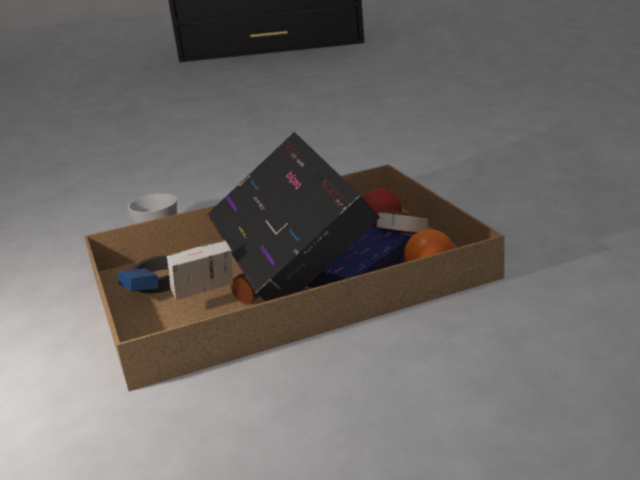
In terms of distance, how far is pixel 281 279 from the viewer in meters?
1.10

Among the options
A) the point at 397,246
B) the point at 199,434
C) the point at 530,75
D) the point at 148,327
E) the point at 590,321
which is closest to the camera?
the point at 199,434

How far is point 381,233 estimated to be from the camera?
1.30 metres

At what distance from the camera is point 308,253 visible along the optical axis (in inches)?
43.25

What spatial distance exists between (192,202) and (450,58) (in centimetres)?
135.7

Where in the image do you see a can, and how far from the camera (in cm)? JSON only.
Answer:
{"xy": [401, 222], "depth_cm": 125.7}

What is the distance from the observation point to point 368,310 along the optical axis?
44.37 inches

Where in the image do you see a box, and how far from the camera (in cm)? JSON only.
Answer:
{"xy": [290, 219], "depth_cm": 115.2}

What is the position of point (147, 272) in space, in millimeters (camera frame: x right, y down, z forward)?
(-280, 53, 1227)

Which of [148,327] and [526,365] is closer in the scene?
[526,365]

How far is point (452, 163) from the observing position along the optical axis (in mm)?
1697

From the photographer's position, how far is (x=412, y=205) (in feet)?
4.75

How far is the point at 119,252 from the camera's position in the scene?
1365 mm

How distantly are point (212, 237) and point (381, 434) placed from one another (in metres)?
0.64

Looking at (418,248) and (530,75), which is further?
(530,75)

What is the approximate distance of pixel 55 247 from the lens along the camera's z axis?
148.8 cm

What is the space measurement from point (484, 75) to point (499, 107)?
0.36 metres

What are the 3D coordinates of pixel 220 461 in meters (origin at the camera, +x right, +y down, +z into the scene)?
(-0.116, 0.258, 0.881)

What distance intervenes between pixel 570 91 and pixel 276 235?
1.31 metres
